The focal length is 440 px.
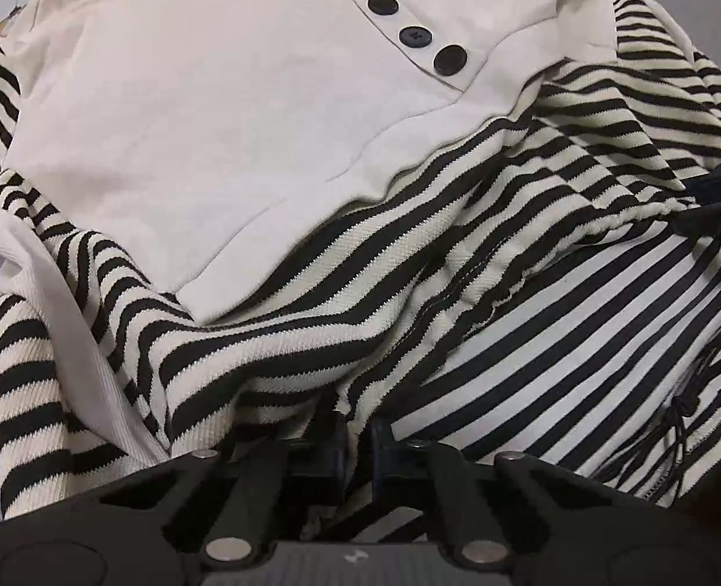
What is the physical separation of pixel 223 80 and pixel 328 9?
90 mm

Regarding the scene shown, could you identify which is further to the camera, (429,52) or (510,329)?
(429,52)

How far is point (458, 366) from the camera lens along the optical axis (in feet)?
0.577

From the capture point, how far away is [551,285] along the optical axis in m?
0.186

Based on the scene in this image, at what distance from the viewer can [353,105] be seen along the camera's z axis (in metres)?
0.218

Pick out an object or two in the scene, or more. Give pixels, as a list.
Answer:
- black-and-white striped garment (430, 253)

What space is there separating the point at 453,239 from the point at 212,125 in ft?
0.460

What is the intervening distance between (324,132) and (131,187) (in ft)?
0.342

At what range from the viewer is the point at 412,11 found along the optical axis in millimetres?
247

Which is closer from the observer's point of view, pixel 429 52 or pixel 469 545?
pixel 469 545

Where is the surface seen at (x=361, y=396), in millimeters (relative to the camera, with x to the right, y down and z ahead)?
(1, 39, 163)

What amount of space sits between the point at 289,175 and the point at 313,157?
0.049ft

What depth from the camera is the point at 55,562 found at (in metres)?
0.046

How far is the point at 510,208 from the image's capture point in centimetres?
18.8

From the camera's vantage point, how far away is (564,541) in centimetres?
5.8

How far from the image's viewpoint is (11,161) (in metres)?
0.202

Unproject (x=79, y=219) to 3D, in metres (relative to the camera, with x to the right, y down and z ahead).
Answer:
(-0.149, -0.041, 0.199)

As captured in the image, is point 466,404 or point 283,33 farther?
point 283,33
